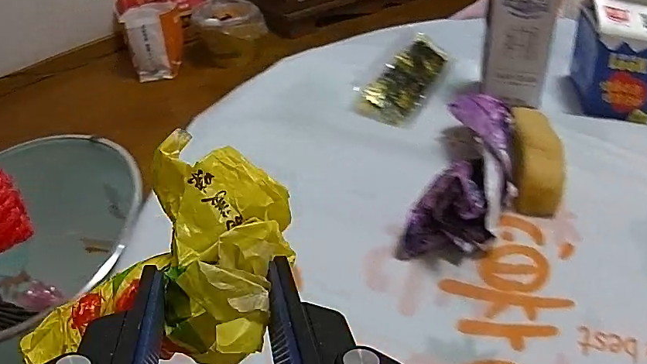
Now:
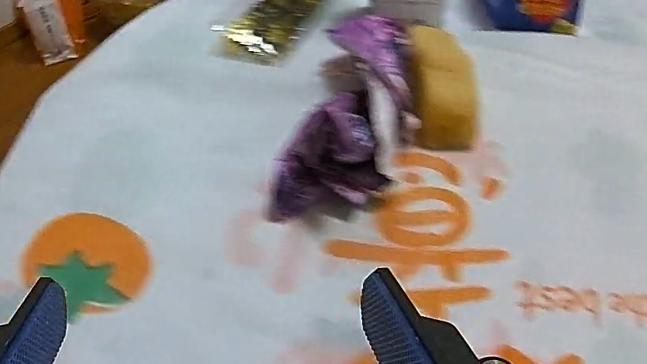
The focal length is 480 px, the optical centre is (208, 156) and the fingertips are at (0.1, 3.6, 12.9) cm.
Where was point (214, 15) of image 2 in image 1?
[353, 75]
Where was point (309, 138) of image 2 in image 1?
[438, 195]
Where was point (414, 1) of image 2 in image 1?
[519, 82]
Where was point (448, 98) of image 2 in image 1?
[541, 173]
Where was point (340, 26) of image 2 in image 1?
[459, 101]
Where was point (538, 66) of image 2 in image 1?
[614, 150]
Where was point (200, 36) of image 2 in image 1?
[335, 92]
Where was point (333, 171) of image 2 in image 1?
[452, 224]
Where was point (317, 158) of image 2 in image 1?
[441, 212]
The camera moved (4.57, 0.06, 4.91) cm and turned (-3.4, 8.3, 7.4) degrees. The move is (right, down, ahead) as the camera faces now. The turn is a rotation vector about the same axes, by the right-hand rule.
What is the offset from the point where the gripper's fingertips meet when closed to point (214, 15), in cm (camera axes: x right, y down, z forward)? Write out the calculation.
Same point in image 1: (353, 75)
Lens distortion: too large to triangulate
Depth by eye ≈ 35.3 cm
Right of the camera ≈ 0.5 cm
Down from the camera ≈ -10.7 cm
Offset = (right, down, depth) − fingertips = (0.5, -10.7, 35.3) − (0.1, 3.6, 12.9) = (0.4, -14.3, 22.4) cm
If I closed now, would that point be between the fingertips? no
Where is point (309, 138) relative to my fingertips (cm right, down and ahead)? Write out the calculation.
Same point in image 1: (438, 195)
Lens distortion: too large to triangulate
Depth by eye ≈ 20.1 cm
Right of the camera = (x − centre x) × depth ÷ focal length = (309 − 208) × 20.1 ÷ 480 = 4.2 cm
Down from the camera = (y − centre y) × depth ÷ focal length = (138 − 156) × 20.1 ÷ 480 = -0.8 cm
Offset = (right, down, depth) − fingertips = (4.2, -0.8, 20.1) − (0.1, 3.6, 12.9) = (4.1, -4.4, 7.2) cm
If I closed now, would that point be between the fingertips? no
